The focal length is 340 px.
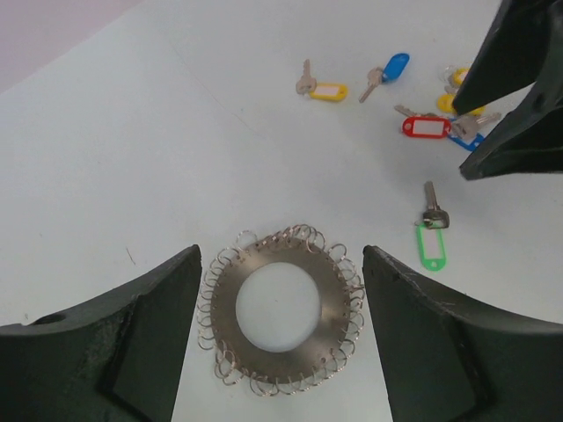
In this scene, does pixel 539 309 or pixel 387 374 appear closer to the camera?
pixel 387 374

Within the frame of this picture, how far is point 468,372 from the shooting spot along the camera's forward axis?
0.066 meters

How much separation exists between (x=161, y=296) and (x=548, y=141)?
7.97 inches

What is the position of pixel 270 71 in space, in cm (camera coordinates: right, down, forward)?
(-1.8, -18.4, 44.4)

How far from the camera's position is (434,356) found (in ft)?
0.267

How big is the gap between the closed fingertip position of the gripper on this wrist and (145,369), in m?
0.072

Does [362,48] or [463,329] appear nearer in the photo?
[463,329]

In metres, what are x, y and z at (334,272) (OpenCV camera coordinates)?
(0.049, 0.057, 0.334)

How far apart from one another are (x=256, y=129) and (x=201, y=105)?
0.090 m

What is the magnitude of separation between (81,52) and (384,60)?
46.1 cm

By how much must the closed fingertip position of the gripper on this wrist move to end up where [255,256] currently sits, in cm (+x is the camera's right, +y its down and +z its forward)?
(-2.8, 2.6, 20.6)

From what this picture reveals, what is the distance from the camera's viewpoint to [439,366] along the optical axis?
78 millimetres

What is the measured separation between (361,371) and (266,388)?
0.087 m

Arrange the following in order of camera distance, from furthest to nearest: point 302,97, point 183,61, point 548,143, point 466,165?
point 183,61 > point 302,97 > point 466,165 > point 548,143

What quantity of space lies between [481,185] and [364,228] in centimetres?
12.3

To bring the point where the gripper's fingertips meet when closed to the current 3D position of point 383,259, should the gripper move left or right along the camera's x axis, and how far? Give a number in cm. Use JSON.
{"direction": "right", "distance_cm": 3.8}

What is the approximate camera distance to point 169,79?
475 mm

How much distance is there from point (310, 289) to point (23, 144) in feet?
1.505

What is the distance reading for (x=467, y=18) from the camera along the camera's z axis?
415 mm

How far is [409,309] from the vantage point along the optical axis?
9.7 centimetres

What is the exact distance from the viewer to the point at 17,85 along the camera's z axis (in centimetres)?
53.3

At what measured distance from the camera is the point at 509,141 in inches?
7.25

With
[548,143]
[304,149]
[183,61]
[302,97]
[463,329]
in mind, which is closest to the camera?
[463,329]

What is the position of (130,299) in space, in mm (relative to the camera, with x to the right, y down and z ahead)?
(-40, 22, 88)

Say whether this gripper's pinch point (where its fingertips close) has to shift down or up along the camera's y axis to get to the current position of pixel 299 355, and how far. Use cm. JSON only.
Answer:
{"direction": "down", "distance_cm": 11.2}

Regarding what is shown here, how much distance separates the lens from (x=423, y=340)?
87 millimetres
